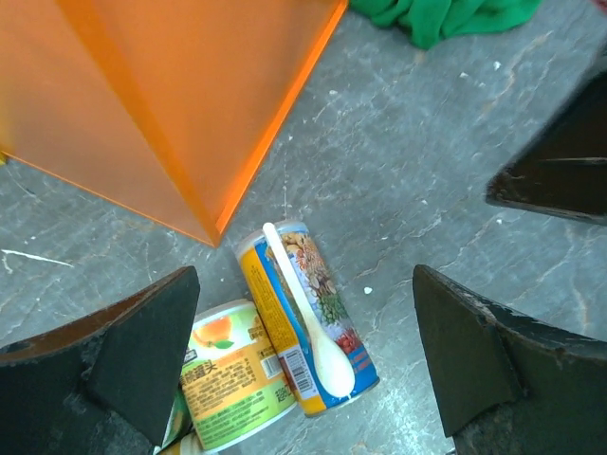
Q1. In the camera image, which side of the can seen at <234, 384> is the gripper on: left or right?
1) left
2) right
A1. 2

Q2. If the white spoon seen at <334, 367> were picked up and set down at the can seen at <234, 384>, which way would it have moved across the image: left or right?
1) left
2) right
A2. 1

